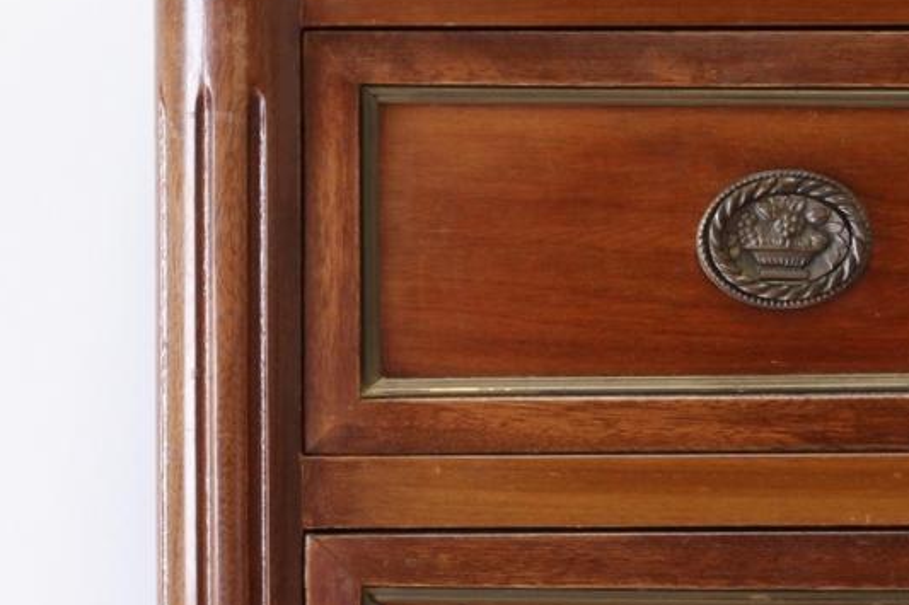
A gripper closing on the oval brass medallion @ column 785, row 239 needs an opening of about 2in.
The oval brass medallion @ column 785, row 239 lies at roughly 42in from the camera.
